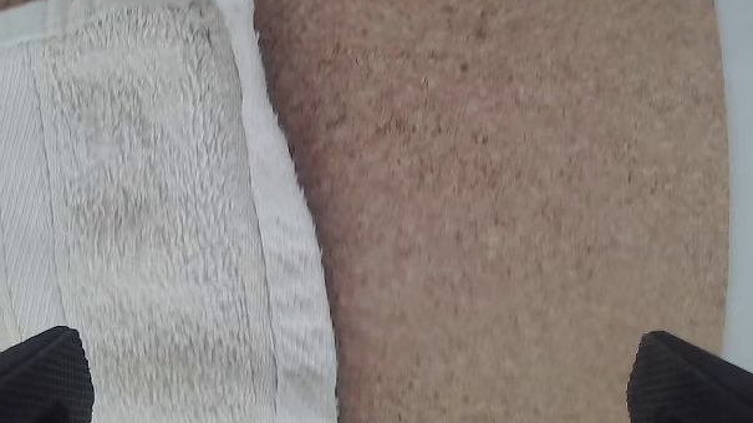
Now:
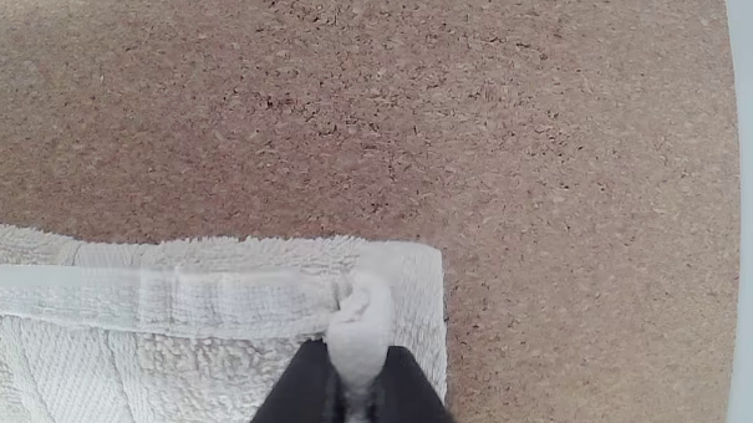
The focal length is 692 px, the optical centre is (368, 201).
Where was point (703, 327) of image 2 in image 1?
hidden
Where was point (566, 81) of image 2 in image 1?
[496, 96]
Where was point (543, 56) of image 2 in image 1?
[464, 69]
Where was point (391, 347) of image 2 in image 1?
on the gripper
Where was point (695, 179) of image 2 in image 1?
[668, 193]
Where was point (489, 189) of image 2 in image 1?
[410, 237]
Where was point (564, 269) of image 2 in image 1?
[506, 314]
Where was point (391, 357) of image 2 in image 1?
on the gripper
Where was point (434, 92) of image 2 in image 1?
[335, 133]
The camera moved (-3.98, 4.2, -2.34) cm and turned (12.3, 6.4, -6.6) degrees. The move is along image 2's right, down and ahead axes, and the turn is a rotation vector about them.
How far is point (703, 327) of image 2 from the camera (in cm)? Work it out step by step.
Same point in image 1: hidden, so can't triangulate
Estimated depth: about 16.7 cm
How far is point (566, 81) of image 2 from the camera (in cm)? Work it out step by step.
Same point in image 1: (496, 96)
Lens distortion: too large to triangulate
Estimated depth: about 16.9 cm
